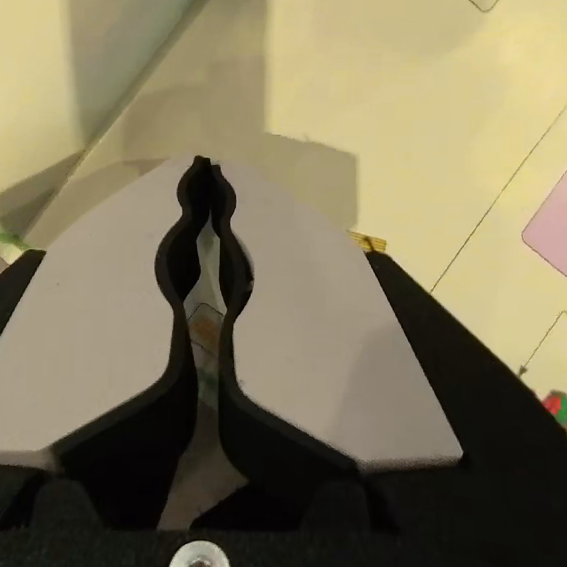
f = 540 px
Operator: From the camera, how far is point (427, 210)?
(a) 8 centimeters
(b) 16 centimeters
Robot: (b)
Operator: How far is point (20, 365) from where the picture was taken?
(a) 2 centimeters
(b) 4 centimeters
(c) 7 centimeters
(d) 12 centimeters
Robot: (c)
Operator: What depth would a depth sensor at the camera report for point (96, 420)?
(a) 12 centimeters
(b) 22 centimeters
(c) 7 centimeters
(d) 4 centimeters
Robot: (c)
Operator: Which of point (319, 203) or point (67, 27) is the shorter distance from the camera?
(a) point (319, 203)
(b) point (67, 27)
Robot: (b)
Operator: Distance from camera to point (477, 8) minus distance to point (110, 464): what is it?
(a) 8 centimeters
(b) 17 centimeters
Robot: (a)
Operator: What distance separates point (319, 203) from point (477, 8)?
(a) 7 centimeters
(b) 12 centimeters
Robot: (a)
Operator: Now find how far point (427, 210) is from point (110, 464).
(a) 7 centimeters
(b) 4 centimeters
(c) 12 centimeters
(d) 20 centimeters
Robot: (c)
